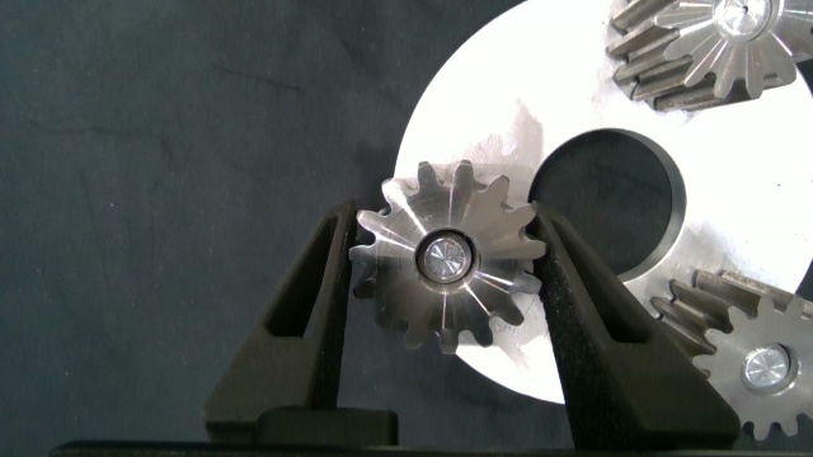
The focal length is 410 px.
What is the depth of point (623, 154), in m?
0.14
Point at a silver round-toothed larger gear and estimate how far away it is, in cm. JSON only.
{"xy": [449, 258], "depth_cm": 10.7}
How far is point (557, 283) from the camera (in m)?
0.10
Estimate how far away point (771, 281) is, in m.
0.14
